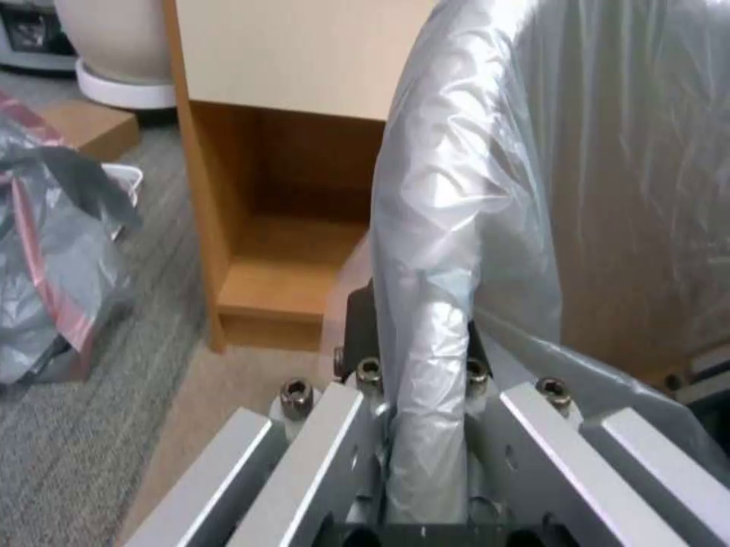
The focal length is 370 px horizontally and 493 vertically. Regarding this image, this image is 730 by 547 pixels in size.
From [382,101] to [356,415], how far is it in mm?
333

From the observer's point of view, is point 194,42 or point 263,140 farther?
point 263,140

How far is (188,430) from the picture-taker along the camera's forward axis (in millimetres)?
453

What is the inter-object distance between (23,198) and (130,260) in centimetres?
17.2

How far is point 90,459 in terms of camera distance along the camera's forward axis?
41.8 cm

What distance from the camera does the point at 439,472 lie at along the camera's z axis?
89 mm

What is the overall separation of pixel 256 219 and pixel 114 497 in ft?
1.177

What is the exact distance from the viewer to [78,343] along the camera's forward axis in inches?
17.04

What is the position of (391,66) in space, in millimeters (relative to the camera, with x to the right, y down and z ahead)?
(26, -153, 363)

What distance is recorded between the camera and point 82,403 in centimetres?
46.2

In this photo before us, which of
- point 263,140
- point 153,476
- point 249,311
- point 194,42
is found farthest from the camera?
point 263,140

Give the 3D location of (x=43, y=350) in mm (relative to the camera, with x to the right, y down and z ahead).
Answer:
(-397, 71, 454)

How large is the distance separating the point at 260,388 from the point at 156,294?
23.5 cm

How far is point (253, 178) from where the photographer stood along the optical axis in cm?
64.8

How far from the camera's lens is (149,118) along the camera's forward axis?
1019mm

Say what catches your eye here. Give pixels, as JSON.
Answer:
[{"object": "garbage bag", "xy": [456, 197]}]

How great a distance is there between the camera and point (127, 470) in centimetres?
41.5

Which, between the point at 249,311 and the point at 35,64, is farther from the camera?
the point at 35,64
